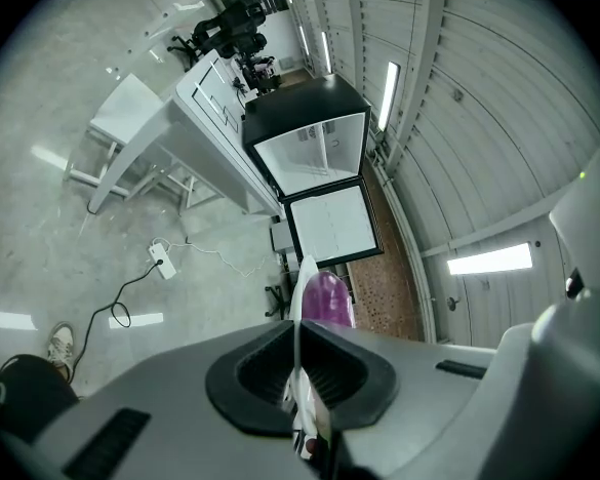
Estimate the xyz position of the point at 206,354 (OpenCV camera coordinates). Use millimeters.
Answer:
(-42, 52, 53)

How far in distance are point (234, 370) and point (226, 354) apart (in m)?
0.01

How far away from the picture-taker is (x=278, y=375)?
0.08 metres

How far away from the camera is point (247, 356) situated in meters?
0.06

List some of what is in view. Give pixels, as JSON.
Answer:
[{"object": "black fridge", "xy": [319, 180]}, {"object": "eggplant", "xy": [324, 296]}, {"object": "plate", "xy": [302, 285]}]

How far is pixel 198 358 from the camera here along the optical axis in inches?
1.94

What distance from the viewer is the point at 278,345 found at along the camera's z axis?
0.08 meters

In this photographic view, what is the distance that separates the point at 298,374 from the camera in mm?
93

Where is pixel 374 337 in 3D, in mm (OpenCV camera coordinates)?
(40, 51, 69)

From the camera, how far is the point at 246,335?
7.5 cm

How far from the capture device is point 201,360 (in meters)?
0.05

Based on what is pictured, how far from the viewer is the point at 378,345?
62mm
